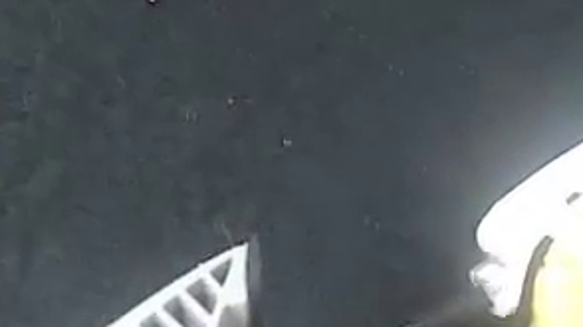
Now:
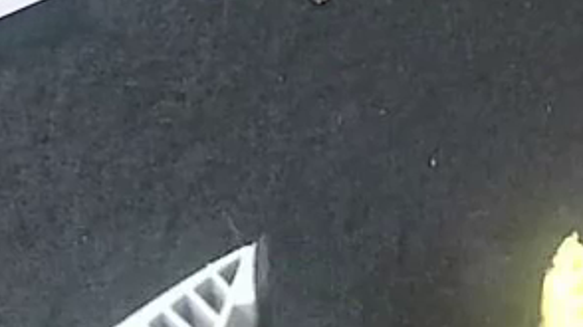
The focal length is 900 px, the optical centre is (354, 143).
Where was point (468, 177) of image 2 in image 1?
[323, 150]
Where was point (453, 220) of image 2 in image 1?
[312, 195]
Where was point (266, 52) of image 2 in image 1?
[105, 58]
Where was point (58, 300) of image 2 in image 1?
out of view
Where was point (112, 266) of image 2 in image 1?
out of view
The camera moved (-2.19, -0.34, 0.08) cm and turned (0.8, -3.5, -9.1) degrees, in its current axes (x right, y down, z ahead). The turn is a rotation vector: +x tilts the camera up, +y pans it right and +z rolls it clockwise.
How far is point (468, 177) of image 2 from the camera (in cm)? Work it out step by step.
Match in image 1: (323, 150)
Lens distortion: small
With the camera's turn undone = (323, 150) rotated by (-0.8, 3.5, 9.1) degrees = (376, 162)
Parallax in x = 376 - 468 = -92 px
Pixels from centre = 376 - 354 = 22 px
Depth = (focal length * move right - pixels from centre * move ahead) / parallax = (900 * (-2.19) - 22 * 0.08) / (-92) = (-1971 - 1.76) / (-92) = -1972.76 / (-92) = 21.4 cm
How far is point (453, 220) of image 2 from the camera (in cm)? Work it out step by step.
Match in image 1: (312, 195)
Lens distortion: small
With the camera's turn undone = (312, 195) rotated by (-0.8, 3.5, 9.1) degrees = (358, 205)
Parallax in x = 358 - 453 = -95 px
Pixels from centre = 358 - 354 = 4 px
Depth = (focal length * move right - pixels from centre * move ahead) / parallax = (900 * (-2.19) - 4 * 0.08) / (-95) = (-1971 - 0.32) / (-95) = -1971.32 / (-95) = 20.8 cm
